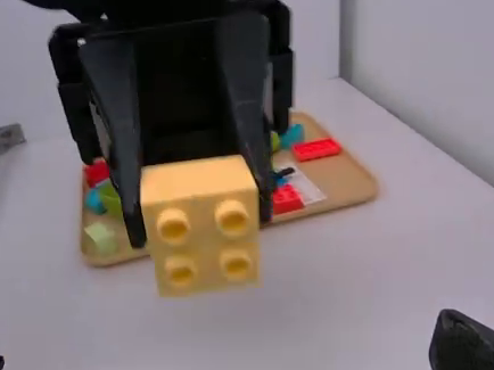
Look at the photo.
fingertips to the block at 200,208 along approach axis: 3.0 cm
